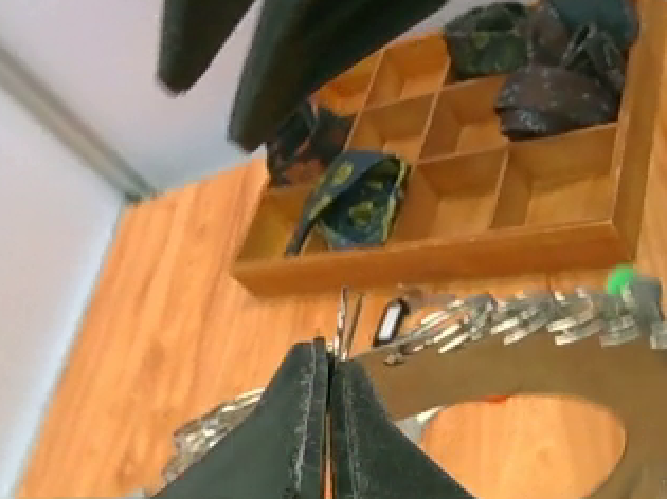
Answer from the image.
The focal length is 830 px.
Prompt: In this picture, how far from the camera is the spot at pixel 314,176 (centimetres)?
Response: 73.7 centimetres

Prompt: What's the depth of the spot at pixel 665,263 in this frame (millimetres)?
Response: 545 millimetres

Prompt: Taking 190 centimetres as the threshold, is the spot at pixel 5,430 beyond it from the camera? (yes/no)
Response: no

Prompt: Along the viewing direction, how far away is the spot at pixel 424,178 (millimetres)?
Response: 679 millimetres

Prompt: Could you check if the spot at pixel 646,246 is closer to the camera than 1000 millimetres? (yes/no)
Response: yes

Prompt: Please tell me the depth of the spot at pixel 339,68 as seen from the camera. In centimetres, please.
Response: 24.5 centimetres

